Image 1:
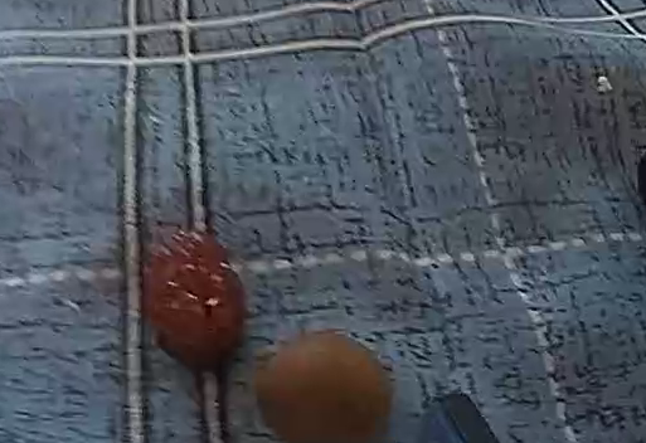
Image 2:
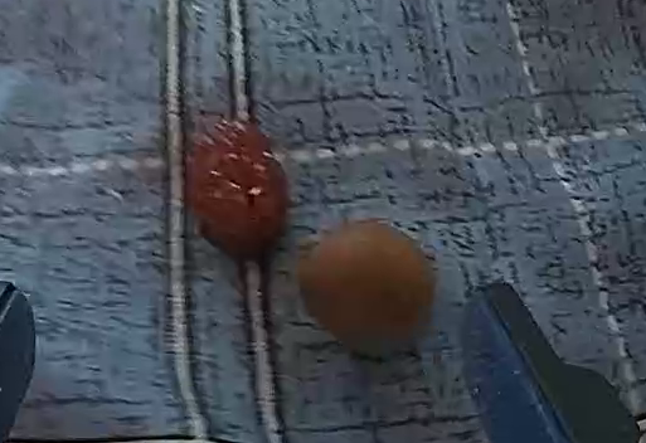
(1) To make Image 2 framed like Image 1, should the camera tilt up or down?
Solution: Up
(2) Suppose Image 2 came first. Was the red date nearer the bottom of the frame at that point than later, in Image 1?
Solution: No
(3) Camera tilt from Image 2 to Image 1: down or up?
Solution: Up
